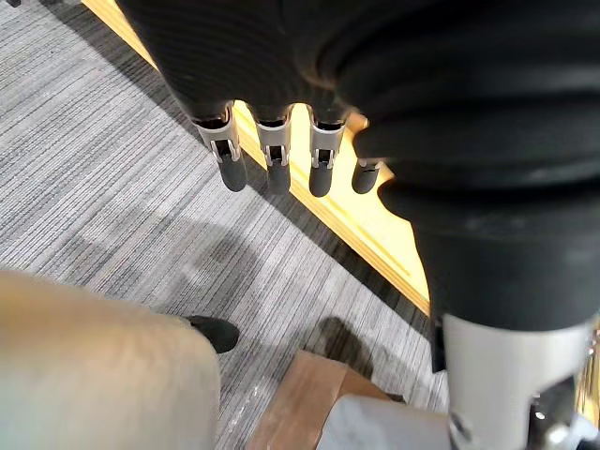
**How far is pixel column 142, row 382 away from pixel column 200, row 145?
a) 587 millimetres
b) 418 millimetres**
a) 587 millimetres

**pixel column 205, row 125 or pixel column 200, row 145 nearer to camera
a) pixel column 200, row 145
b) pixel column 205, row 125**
b) pixel column 205, row 125

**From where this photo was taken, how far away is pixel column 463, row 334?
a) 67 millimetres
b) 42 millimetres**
a) 67 millimetres

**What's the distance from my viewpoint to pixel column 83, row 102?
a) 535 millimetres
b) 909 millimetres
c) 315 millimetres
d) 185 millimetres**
a) 535 millimetres

